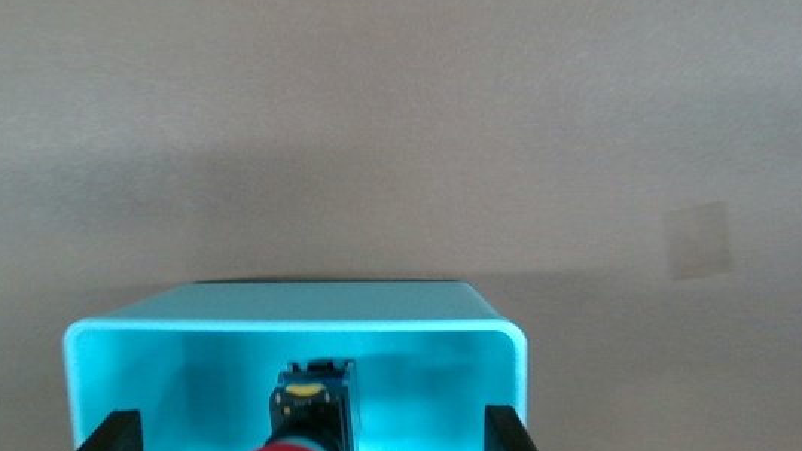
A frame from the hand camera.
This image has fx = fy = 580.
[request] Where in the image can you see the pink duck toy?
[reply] I can't spot any pink duck toy.
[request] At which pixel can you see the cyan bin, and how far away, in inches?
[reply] 296,305, 7.7 inches
